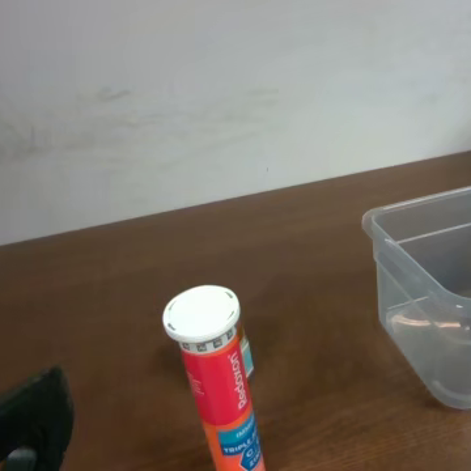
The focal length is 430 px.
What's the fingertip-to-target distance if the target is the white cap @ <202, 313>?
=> It's 9.4cm.
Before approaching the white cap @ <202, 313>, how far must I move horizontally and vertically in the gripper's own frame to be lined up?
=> Move the gripper 3.3cm left and 3.8cm down.
